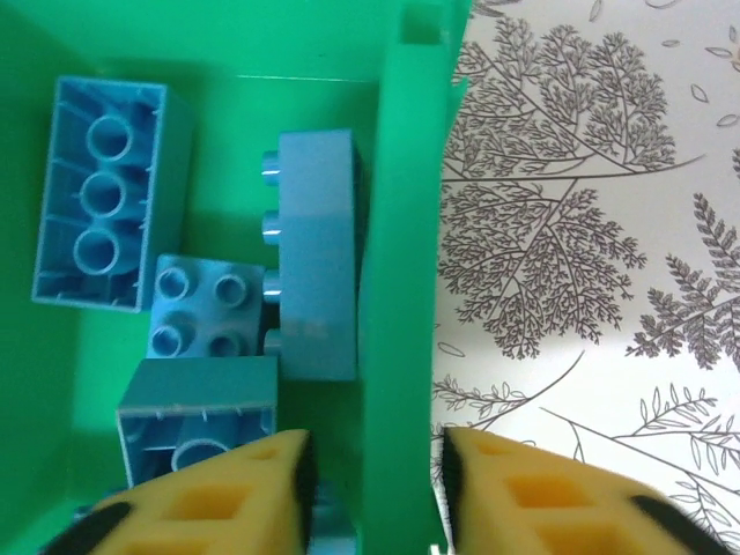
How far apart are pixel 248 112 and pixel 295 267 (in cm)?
6.3

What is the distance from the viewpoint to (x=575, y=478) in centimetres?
6.9

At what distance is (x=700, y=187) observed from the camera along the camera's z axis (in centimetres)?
14.0

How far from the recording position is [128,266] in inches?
5.12

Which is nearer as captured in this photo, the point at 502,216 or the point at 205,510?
the point at 205,510

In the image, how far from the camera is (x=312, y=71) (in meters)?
0.140

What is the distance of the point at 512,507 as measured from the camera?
0.061 meters

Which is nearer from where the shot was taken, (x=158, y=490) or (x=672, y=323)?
(x=158, y=490)

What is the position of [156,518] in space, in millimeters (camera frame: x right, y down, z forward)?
(-29, 32, 59)

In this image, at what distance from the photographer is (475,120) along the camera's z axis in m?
0.145

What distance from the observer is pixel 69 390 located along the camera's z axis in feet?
0.467

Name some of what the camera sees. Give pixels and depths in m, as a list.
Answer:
- teal-green plastic bin [400,231]: 0.067 m

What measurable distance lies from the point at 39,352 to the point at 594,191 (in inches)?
6.87

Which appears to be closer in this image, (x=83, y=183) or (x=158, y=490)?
(x=158, y=490)

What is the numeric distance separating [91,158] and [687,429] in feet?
0.654

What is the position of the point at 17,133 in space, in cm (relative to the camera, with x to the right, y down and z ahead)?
(-9.4, -3.8, 11.8)

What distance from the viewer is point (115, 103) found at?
0.130m

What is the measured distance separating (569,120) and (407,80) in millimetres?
97
